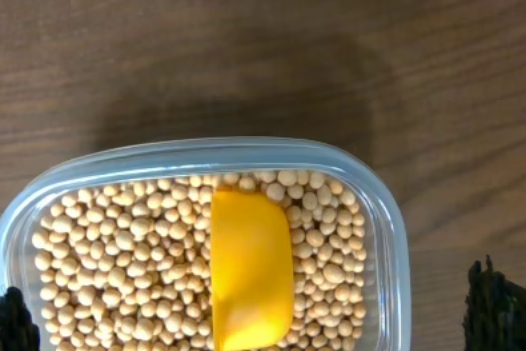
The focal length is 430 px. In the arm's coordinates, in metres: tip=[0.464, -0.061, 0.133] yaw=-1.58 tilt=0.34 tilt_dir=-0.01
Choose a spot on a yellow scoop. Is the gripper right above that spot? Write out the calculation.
Yellow scoop: at (251, 240)
Where the gripper would land: (237, 243)
Error right in the picture ≈ 0.005 m
Error up in the picture ≈ 0.000 m
Picture right, in the arm's axes = (cos(yaw), sin(yaw)) = (cos(-1.58), sin(-1.58)) = (-0.009, -1.000)
Picture up, in the arm's axes = (-sin(yaw), cos(yaw)) = (1.000, -0.009)
Move = error right * picture right + error up * picture up = 0.005 * (-0.009, -1.000) + 0.000 * (1.000, -0.009) = (0.000, -0.005) m
Goal = tip + move = (0.464, -0.061) + (0.000, -0.005) = (0.464, -0.066) m
Length of the move = sqrt(0.000^2 + (-0.005)^2) = 0.005 m
Lined up (within 0.02 m)? 0.005 < 0.02, so yes
